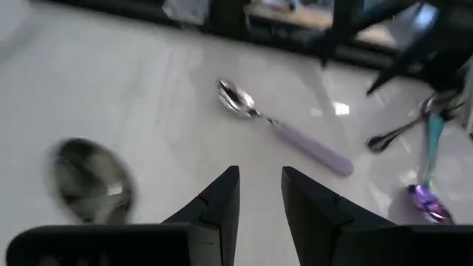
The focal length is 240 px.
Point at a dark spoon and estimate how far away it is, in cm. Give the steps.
Pixel: (91, 181)
Edges: (50, 177), (134, 185)
Size in pixels = sqrt((134 - 50)^2 + (185 - 177)^2) = 84 px
True size ≈ 5.8 cm
Distance = focal length * true size / size in pixels = 240 * 5.8 / 84 = 16.6 cm
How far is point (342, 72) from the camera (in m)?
0.384
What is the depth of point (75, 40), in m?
0.270
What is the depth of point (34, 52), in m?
0.242
